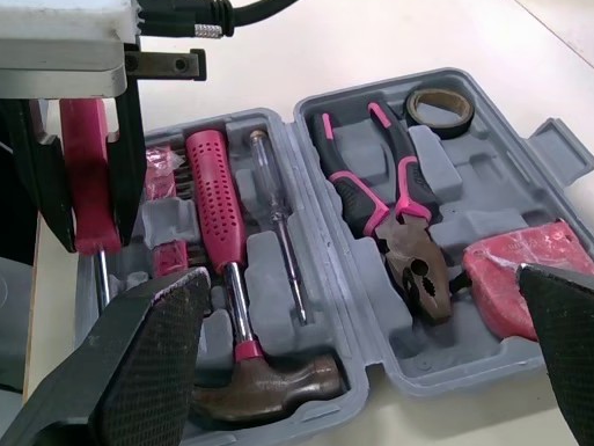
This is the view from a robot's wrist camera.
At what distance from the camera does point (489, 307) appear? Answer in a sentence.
From the viewpoint of this photo, point (489, 307) is 19.2 centimeters away.
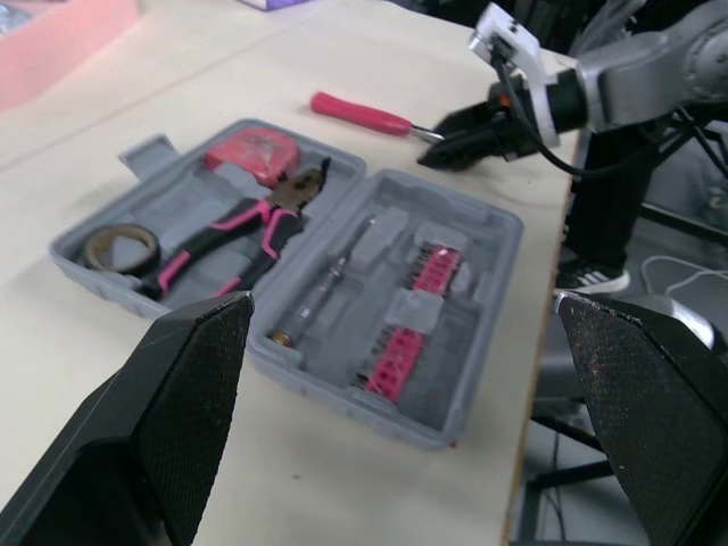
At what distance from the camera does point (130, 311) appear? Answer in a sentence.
From the viewpoint of this photo, point (130, 311) is 24.4 centimeters away.
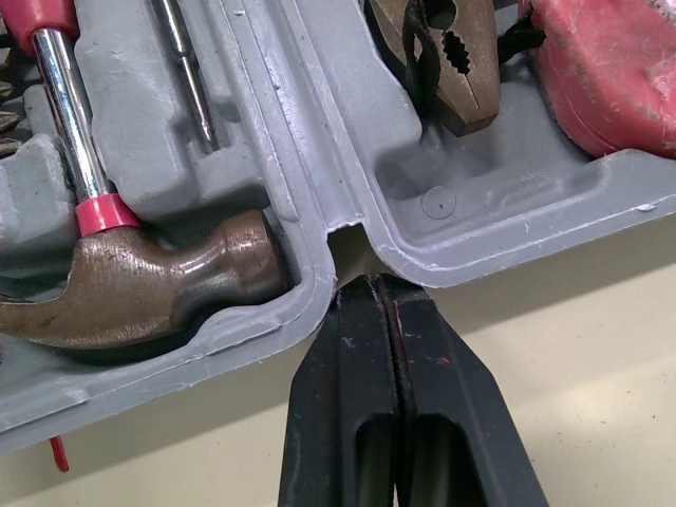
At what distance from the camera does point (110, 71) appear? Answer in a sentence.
From the viewpoint of this photo, point (110, 71) is 9.8 centimeters away.
